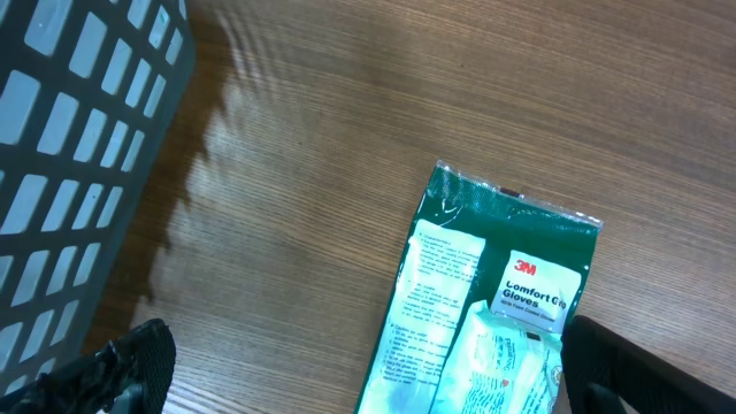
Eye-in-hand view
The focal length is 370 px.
* **remaining stroke from fingertips to the packet located at 495,266:** 0.154m.
* **lateral correction for the packet located at 495,266:** Right 0.092m.
